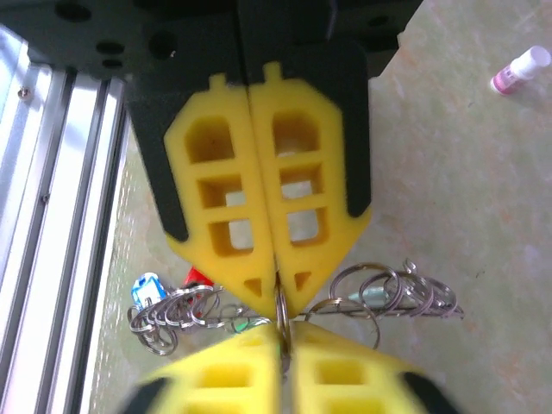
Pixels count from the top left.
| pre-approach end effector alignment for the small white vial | Right: 260mm; up: 60mm |
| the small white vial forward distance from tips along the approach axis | 312mm |
